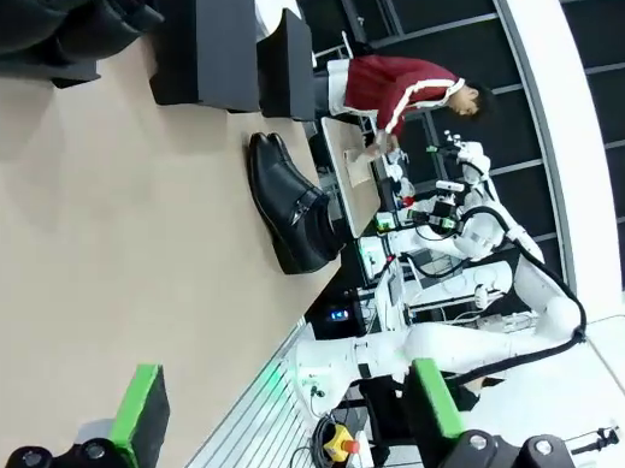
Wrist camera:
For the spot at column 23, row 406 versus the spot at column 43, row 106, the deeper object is the spot at column 43, row 106.
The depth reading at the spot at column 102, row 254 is 15.0 inches.
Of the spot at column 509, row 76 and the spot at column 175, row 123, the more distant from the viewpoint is the spot at column 509, row 76.
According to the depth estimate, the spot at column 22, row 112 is 12.3 inches from the camera.
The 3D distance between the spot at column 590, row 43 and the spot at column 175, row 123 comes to 196.4 inches.
